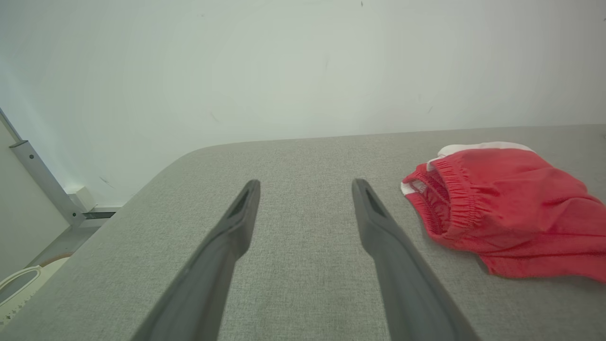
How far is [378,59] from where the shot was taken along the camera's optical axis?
0.552 m

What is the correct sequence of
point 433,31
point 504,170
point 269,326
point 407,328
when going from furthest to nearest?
point 433,31
point 504,170
point 269,326
point 407,328

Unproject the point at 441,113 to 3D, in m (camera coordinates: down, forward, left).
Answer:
(-0.180, 0.606, -0.372)

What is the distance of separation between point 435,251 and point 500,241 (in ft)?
0.168

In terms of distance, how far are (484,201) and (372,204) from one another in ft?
0.507

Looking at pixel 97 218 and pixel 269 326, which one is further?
pixel 97 218

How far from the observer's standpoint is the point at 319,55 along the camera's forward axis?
0.557 meters

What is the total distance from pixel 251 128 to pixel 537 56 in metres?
0.742

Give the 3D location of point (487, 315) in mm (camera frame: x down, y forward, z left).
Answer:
(104, 169, -142)

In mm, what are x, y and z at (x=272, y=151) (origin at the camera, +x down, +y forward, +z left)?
(-55, 436, 57)

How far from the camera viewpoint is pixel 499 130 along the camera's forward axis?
428mm

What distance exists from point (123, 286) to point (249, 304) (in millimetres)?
136

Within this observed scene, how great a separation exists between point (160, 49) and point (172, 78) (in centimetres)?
7.1

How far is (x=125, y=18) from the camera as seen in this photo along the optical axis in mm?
538

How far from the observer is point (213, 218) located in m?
0.288

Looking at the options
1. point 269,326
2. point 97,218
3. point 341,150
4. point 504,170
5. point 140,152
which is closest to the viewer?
point 269,326

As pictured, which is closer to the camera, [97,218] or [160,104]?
[160,104]

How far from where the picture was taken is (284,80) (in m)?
0.592

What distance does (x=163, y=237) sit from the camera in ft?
0.897

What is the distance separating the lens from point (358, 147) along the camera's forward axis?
410 millimetres

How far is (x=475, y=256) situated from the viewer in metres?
0.205

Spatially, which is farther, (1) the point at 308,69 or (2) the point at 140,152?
(2) the point at 140,152

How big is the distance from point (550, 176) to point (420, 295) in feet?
0.848
